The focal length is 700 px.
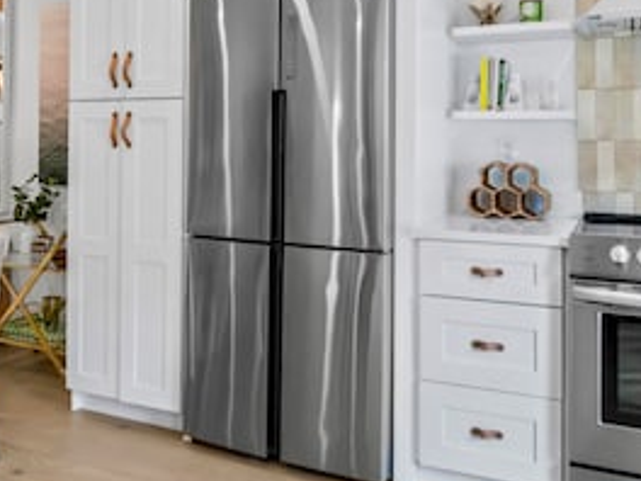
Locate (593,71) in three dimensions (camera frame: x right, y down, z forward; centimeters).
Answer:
(115, -72, 286)

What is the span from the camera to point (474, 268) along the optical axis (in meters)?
2.57

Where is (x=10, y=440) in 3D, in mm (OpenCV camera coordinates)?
(-1331, 835, 3184)

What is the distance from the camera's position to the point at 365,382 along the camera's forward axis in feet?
8.96

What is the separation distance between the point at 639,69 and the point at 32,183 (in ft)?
11.6

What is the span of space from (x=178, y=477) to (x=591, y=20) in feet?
7.74

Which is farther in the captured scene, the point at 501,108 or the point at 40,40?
the point at 40,40

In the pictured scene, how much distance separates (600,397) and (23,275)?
3.34 metres

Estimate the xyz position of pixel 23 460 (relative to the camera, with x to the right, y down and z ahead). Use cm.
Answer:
(-120, 86, 300)

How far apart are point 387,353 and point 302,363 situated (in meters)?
0.35

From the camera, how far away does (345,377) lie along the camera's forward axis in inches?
109

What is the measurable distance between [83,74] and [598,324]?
2449 mm

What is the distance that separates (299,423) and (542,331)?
101cm

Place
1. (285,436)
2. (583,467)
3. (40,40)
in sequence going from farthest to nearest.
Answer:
(40,40) > (285,436) > (583,467)

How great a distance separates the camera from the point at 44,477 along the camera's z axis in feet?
9.41

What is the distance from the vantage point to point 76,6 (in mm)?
3192

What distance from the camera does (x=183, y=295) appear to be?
310 cm

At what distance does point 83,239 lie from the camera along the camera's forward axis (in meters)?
3.33

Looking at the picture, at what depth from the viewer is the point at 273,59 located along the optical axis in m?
2.74

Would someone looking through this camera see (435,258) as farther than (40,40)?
No

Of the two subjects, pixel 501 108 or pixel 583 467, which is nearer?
pixel 583 467

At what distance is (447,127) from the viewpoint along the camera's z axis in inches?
120

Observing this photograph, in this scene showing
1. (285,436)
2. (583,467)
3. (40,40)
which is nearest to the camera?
(583,467)
